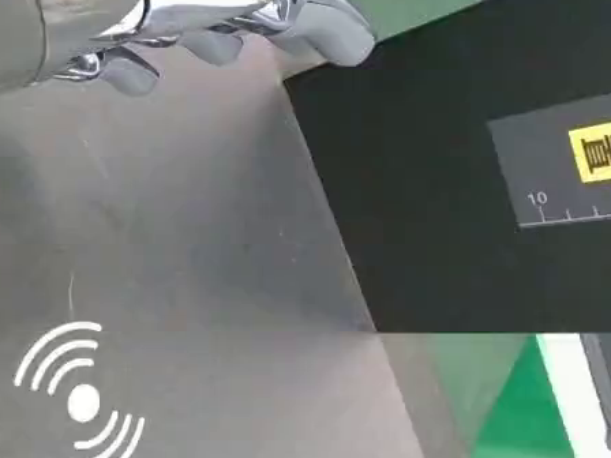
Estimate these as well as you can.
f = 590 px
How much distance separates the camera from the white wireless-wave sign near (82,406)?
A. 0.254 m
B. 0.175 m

B

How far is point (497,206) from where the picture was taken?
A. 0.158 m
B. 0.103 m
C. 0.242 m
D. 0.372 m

C

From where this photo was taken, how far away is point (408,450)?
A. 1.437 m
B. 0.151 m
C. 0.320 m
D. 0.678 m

C

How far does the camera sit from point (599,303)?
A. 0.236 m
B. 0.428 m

A

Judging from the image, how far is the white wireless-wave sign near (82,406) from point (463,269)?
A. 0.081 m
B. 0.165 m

B

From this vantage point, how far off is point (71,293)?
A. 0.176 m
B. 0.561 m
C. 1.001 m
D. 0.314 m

A

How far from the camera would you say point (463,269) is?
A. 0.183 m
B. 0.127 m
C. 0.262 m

C

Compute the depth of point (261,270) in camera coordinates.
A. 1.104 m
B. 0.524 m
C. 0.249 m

C

